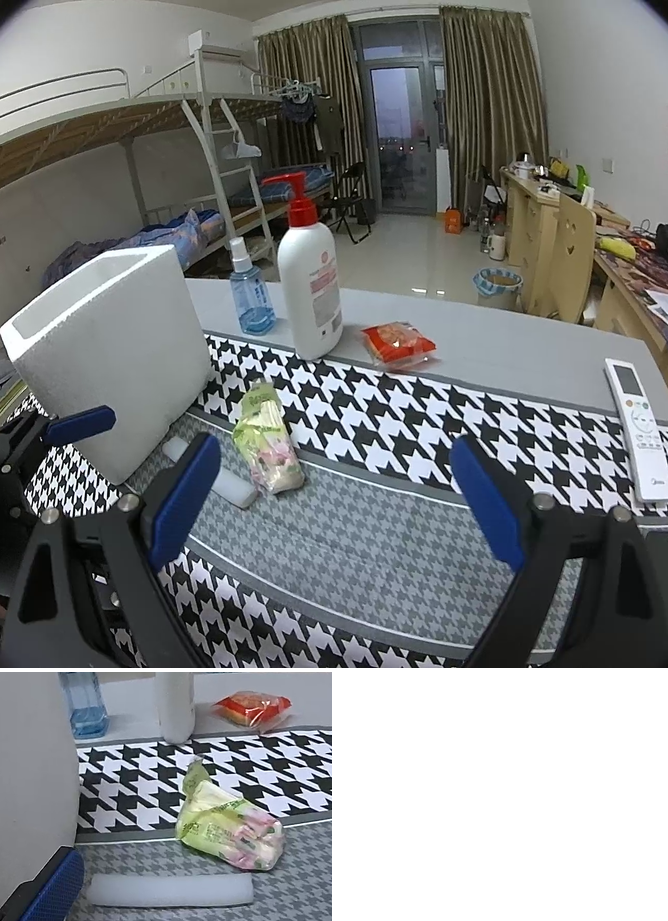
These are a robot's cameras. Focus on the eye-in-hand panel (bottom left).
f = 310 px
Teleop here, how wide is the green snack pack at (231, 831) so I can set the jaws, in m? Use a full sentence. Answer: From the image, the width of the green snack pack at (231, 831) is estimated at 0.046 m.
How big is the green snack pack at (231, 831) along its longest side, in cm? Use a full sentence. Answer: Lengthwise, the green snack pack at (231, 831) comes in at around 8.0 cm.
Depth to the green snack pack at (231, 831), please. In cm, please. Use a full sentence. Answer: The depth of the green snack pack at (231, 831) is 20.1 cm.
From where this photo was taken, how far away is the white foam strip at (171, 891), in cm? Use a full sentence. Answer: The white foam strip at (171, 891) sits 18.3 cm from the camera.
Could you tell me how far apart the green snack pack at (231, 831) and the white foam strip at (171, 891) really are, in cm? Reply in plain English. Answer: Straight-line distance, the green snack pack at (231, 831) to the white foam strip at (171, 891): 5.6 cm.
